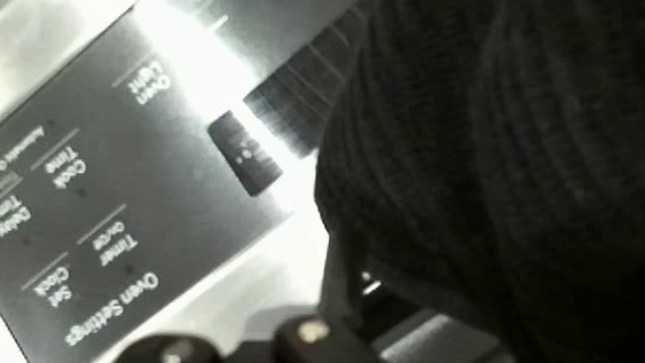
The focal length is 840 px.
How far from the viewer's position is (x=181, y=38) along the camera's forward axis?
247 millimetres

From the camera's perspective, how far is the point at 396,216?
0.498 feet

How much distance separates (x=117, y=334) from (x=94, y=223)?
0.034 m

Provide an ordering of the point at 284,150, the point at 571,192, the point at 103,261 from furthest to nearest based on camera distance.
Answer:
the point at 103,261
the point at 284,150
the point at 571,192

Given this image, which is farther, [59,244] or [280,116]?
[59,244]

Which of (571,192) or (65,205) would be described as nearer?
(571,192)

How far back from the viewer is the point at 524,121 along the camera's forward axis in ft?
0.422

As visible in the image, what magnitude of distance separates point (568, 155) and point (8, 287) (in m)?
0.204

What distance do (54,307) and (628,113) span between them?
19.8 cm

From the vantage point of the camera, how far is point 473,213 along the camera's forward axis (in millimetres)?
143

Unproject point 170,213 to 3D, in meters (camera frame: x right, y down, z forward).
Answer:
(-0.044, 0.009, 0.249)

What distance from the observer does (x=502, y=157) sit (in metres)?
0.132

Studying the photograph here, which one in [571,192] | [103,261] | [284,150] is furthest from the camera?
[103,261]

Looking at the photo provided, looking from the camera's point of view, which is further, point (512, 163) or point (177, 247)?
point (177, 247)

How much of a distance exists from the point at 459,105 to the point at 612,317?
0.044 metres

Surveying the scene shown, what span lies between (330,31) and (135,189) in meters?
0.076

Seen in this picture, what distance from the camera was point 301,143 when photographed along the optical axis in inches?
9.18

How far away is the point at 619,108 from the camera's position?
0.397 feet

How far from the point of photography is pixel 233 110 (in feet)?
0.791

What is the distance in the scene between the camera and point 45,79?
0.264 m

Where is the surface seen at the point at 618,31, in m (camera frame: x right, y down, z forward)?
(0.044, -0.022, 0.123)

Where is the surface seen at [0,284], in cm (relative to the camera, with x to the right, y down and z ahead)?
(-10.1, 3.3, 27.2)
